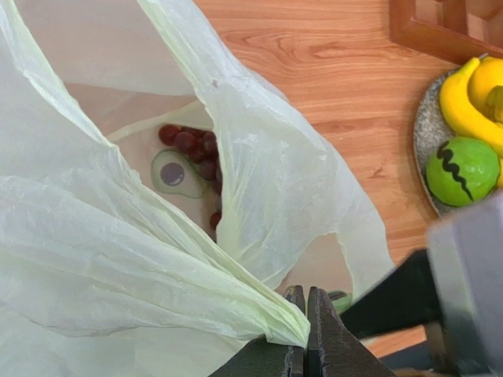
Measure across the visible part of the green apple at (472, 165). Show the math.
Actual size ~ 8.4 cm
Opposite edges: (427, 188), (497, 153)
Size in pixels = sqrt((497 - 427)**2 + (188 - 153)**2) = 78 px
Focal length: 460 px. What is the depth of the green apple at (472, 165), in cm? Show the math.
Distance from the camera = focal length * actual size / size in pixels = 460 * 8.4 / 78 = 49.5 cm
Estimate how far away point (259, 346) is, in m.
0.097
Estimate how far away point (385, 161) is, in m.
0.555
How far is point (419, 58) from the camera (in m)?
0.608
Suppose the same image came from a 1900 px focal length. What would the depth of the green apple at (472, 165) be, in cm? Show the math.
Distance from the camera = focal length * actual size / size in pixels = 1900 * 8.4 / 78 = 204.6 cm
